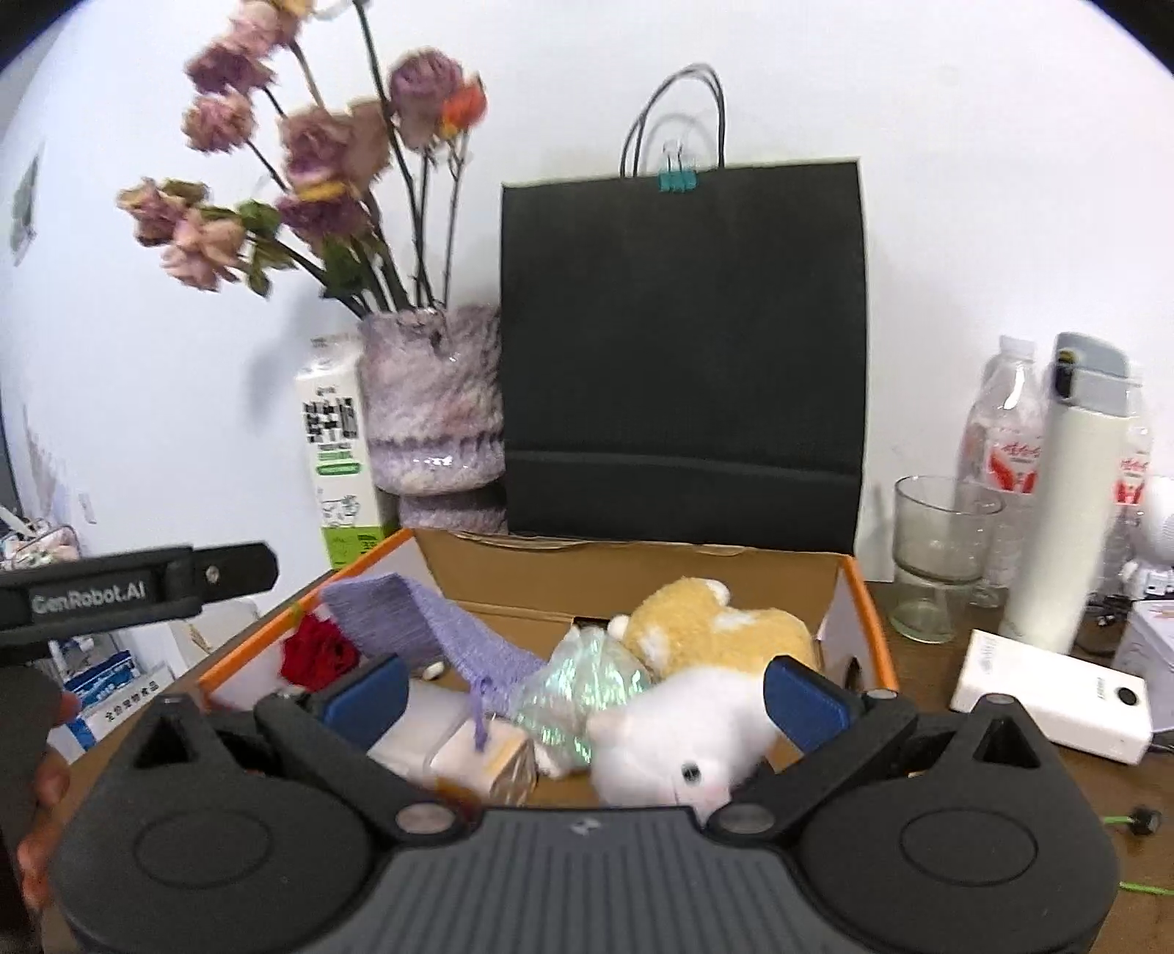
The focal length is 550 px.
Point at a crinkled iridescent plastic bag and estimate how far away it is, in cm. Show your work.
Position in the image: (588, 674)
Endpoints: (535, 744), (625, 648)
Size in pixels = √((625 − 535)² + (744 − 648)²) = 132 px
Real size ≈ 6.0 cm
Depth = focal length × real size / size in pixels = 550 × 6.0 / 132 = 25.0 cm
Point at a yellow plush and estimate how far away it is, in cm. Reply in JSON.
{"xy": [687, 624], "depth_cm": 25.5}
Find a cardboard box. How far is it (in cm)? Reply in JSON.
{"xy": [527, 588], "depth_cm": 41.4}
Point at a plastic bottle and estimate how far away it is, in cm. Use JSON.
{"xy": [1004, 422], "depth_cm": 32.8}
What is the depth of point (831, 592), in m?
0.345
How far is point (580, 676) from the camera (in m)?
0.235
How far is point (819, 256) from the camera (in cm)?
27.9
